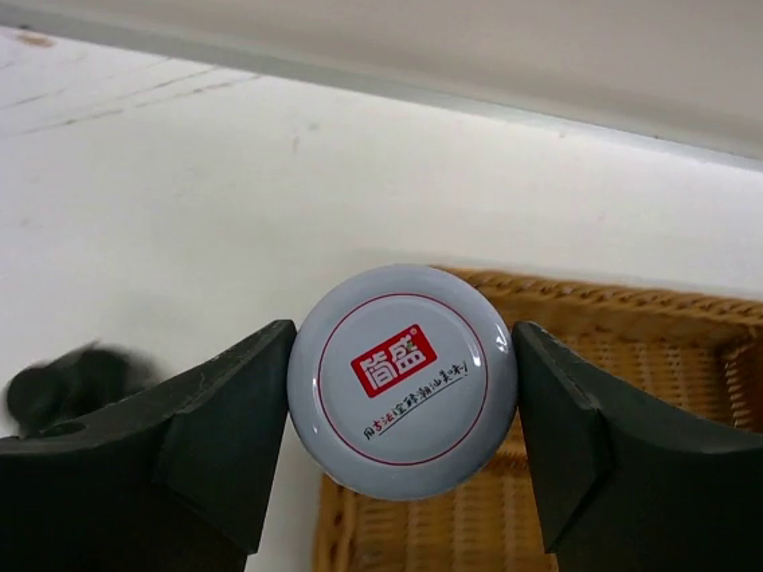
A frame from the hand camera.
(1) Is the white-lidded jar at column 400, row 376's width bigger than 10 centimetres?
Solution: No
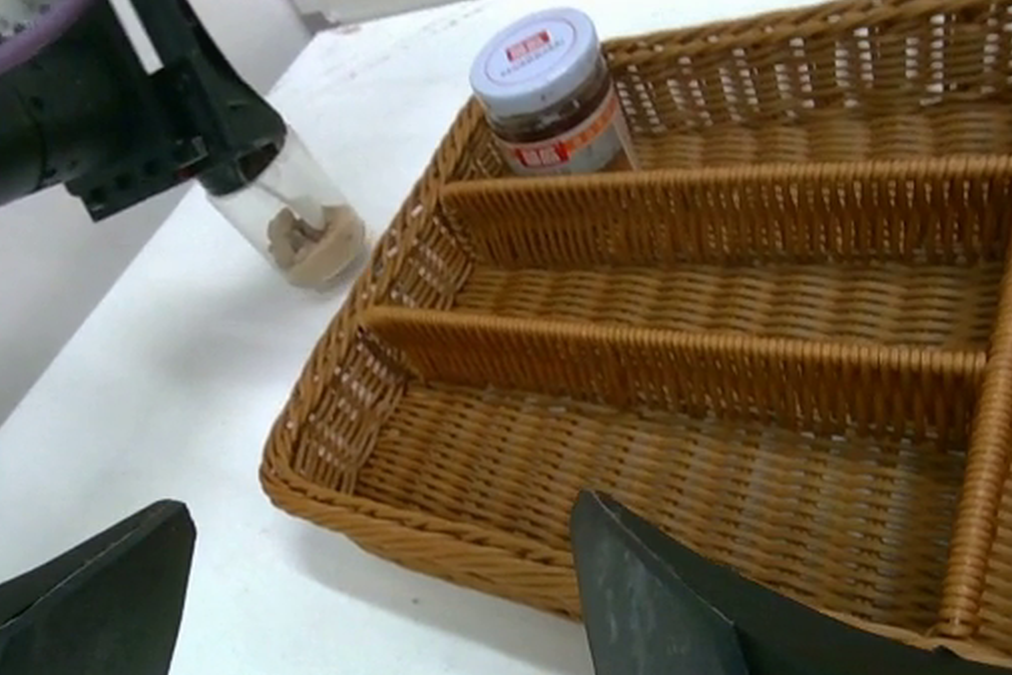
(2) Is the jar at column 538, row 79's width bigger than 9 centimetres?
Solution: No
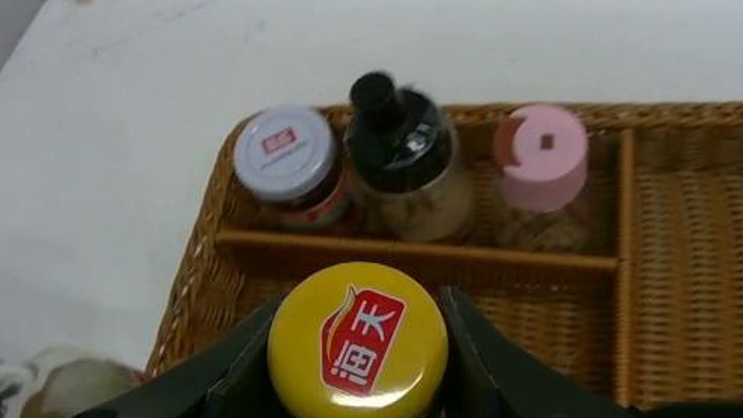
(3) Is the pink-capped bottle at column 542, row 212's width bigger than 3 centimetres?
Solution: Yes
